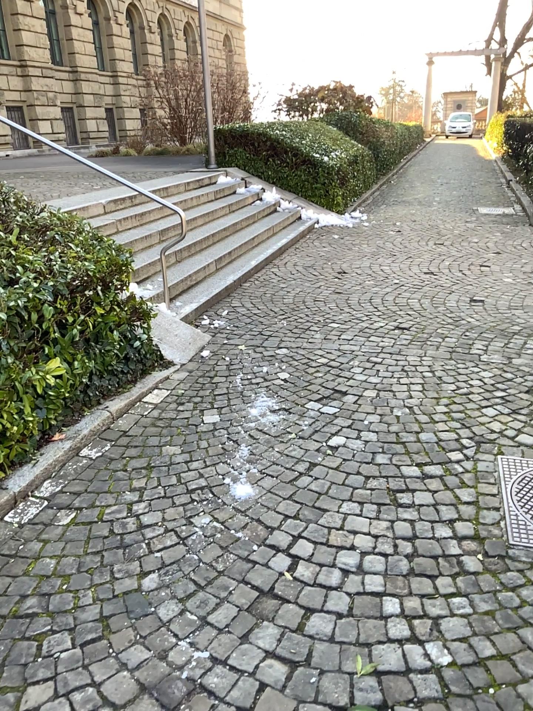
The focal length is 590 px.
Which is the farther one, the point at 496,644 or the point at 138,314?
the point at 138,314

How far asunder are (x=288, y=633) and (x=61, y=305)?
2.25 metres

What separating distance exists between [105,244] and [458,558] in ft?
9.67

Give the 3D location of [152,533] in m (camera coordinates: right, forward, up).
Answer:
(-0.48, 2.52, -0.80)

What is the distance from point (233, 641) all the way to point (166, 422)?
5.57 feet

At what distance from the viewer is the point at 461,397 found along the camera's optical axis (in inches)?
143

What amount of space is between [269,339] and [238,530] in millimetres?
2426

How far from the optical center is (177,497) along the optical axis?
9.10 feet

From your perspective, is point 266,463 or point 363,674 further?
point 266,463

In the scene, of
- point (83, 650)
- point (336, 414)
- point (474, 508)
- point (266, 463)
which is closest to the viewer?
point (83, 650)

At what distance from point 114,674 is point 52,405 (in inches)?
65.8

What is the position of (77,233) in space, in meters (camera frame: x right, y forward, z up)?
(-1.28, 3.99, 0.78)

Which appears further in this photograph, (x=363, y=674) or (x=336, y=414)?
(x=336, y=414)

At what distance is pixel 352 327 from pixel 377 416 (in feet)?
5.19

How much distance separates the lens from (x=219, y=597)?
2145 millimetres

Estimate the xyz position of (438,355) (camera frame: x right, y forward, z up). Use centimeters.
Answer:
(126, 428, -6)

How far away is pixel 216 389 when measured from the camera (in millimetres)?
3914

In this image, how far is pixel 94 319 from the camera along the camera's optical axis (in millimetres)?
3609

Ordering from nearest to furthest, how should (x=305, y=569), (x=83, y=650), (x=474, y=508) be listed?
(x=83, y=650) < (x=305, y=569) < (x=474, y=508)

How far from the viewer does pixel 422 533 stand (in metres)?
2.44

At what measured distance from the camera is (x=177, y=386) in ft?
13.0

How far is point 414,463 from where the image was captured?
2941mm

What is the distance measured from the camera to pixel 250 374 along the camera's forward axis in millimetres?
4113
